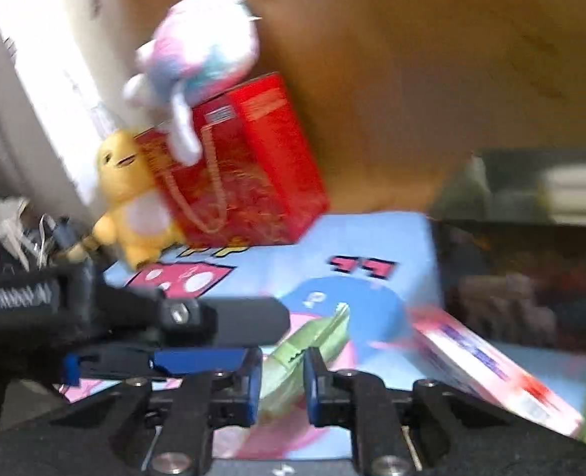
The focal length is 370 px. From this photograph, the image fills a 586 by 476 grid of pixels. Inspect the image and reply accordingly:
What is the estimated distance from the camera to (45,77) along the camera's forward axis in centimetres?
61.9

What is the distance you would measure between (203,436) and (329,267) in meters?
0.30

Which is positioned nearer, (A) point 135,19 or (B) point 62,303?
(B) point 62,303

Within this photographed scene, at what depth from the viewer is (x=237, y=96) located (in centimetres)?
38.0

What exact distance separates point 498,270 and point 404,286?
107mm

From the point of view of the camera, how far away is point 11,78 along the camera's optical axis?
599 millimetres

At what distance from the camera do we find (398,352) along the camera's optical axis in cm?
22.6

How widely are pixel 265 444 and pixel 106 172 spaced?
0.46 meters

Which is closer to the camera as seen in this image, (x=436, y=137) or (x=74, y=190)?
(x=436, y=137)

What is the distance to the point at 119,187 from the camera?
50.6 cm

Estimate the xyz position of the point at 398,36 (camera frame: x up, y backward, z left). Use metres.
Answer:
(0.217, -0.344, -0.113)

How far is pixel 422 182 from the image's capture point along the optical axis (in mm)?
432

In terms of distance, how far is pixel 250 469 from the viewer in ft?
0.17

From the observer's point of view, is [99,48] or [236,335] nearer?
[236,335]

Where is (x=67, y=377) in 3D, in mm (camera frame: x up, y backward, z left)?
(-60, -134, 100)

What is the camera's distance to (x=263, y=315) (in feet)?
0.44

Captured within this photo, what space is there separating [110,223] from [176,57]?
0.31m

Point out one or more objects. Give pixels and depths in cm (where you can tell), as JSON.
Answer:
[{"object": "green foil snack packet", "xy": [305, 352]}, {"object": "red gift bag", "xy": [251, 163], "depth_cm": 41.4}]
